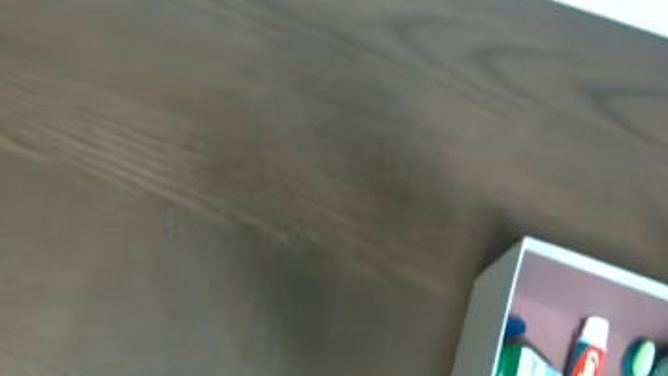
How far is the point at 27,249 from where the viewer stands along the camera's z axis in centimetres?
44.6

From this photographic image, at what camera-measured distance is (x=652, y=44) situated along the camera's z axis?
2.085ft

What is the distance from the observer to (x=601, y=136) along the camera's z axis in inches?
22.65

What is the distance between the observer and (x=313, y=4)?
595 mm

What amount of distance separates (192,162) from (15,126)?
15.0 centimetres

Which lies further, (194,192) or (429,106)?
(429,106)

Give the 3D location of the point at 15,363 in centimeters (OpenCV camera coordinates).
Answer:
(-22.4, 12.4, 40.8)

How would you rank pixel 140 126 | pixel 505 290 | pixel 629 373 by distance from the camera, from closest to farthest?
pixel 505 290
pixel 629 373
pixel 140 126

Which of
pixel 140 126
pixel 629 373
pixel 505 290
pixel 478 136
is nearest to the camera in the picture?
pixel 505 290

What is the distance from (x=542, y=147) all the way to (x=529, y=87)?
64mm

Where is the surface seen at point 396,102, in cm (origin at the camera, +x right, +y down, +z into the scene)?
(5.4, -7.6, 55.8)

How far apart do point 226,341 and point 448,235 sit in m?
0.20

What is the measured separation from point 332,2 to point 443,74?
12.8cm

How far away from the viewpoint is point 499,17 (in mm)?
622

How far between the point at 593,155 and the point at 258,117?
0.983 feet

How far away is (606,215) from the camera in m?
0.54

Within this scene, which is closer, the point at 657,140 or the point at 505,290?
the point at 505,290

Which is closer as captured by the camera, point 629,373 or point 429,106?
point 629,373

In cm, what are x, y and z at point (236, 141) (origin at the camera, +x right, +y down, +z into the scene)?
(-8.4, -3.9, 51.5)

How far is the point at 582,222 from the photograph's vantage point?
20.91 inches

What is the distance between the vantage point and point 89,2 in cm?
55.7

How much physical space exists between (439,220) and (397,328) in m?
0.10

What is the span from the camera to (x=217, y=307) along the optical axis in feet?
1.47
